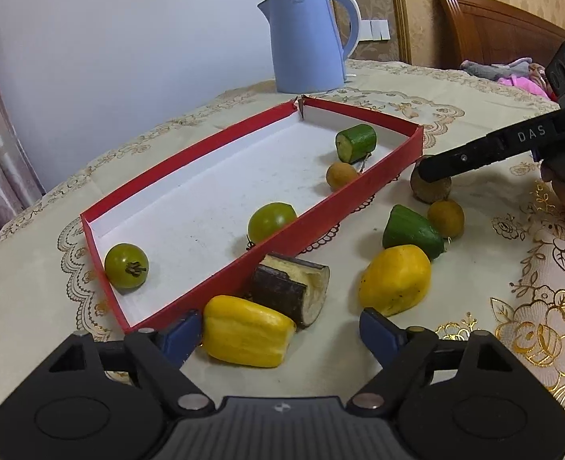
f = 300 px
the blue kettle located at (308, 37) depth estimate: 20 inches.
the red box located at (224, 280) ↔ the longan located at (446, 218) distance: 6 inches.
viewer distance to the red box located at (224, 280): 6 inches.
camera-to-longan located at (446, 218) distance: 7 inches.
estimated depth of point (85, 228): 9 inches.
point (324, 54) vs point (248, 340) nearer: Point (248, 340).
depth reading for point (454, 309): 6 inches.
